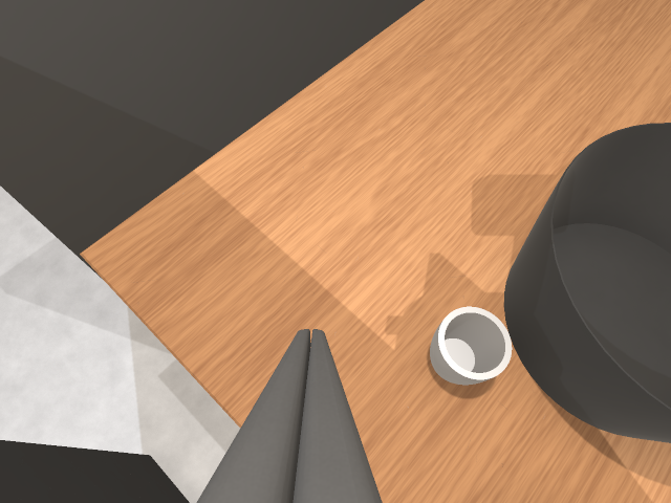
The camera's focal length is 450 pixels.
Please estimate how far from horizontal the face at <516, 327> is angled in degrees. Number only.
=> 81
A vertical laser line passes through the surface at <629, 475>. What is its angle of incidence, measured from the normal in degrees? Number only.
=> 0
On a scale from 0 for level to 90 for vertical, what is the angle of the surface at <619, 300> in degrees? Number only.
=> 0
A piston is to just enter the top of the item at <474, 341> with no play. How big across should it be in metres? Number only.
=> 0.047
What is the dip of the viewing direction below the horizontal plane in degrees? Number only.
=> 64
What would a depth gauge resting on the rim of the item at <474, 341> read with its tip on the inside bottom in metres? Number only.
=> 0.052
